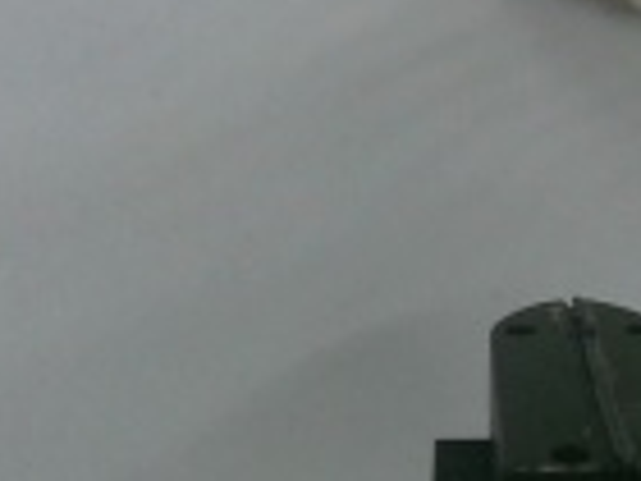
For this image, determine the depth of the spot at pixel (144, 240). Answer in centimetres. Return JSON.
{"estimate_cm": 14.4}
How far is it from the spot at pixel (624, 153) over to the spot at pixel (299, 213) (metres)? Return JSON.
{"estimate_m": 0.048}
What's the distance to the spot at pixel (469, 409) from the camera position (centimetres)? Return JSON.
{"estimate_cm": 12.6}
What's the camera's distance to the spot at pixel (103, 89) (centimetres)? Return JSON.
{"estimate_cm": 15.8}
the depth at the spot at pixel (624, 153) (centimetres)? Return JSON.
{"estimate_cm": 14.2}
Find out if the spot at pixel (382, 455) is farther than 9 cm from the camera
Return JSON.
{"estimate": true}
